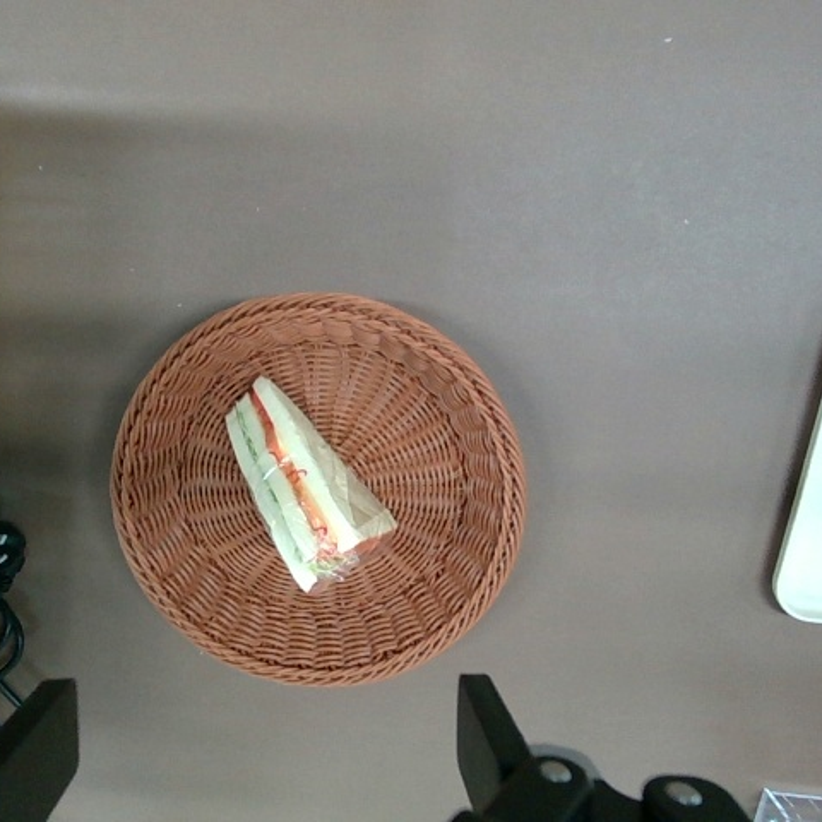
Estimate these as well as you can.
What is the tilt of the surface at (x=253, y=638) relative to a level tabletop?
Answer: roughly 56°
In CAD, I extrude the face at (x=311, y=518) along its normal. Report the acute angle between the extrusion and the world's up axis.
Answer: roughly 45°
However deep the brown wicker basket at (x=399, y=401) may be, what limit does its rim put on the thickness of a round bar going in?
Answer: roughly 272 mm
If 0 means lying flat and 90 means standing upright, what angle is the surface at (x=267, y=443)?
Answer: roughly 49°
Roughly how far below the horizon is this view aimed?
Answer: roughly 78°
